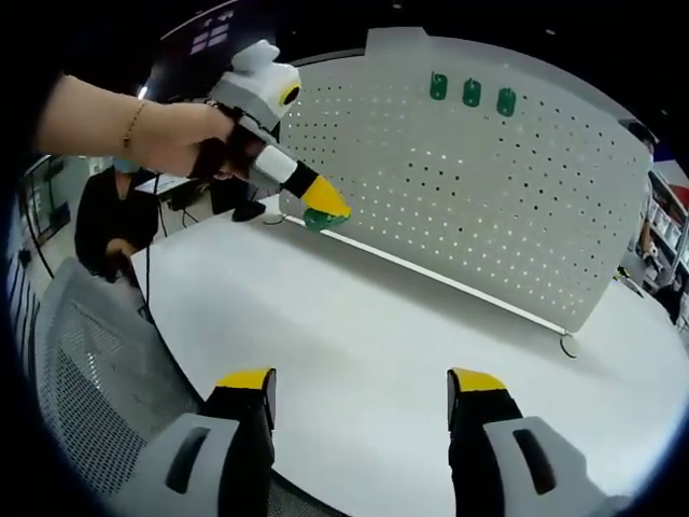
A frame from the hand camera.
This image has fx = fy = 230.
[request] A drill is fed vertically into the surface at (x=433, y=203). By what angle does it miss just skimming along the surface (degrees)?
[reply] 0
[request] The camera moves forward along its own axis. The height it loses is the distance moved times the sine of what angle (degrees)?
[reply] 32
